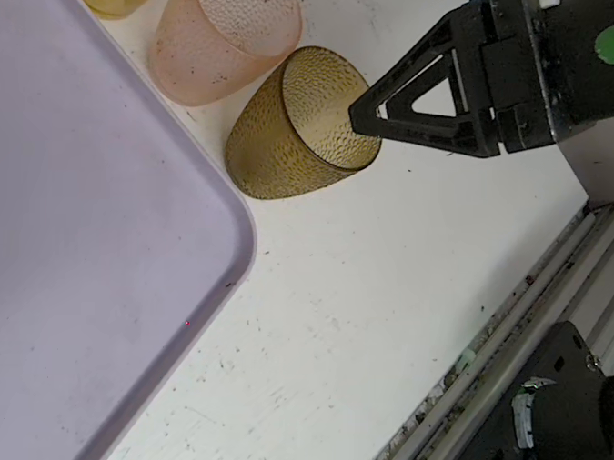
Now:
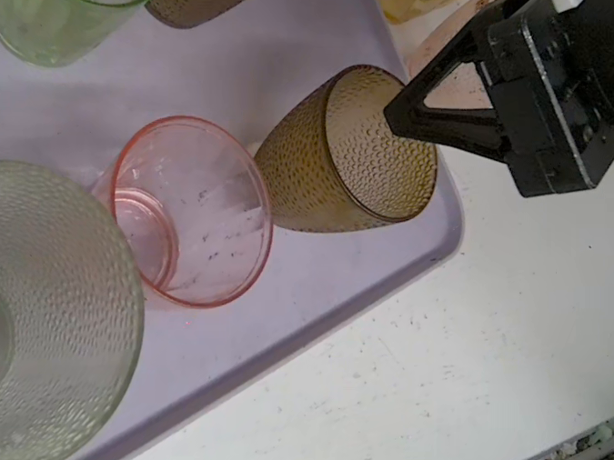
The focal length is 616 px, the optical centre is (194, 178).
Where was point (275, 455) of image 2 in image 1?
out of view
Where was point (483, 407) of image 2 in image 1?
[327, 414]
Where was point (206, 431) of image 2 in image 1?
out of view
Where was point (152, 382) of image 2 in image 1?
out of view
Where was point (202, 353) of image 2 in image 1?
out of view
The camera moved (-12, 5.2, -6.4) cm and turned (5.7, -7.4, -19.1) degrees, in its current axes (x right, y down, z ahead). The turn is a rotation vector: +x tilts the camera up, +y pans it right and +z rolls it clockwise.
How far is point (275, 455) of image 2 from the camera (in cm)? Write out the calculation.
In image 1: out of view, so can't triangulate
Depth ≈ 32.3 cm
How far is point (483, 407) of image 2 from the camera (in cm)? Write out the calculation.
In image 1: (327, 414)
Lens distortion: small, but non-square pixels can throw off triangulation
Depth ≈ 40.6 cm
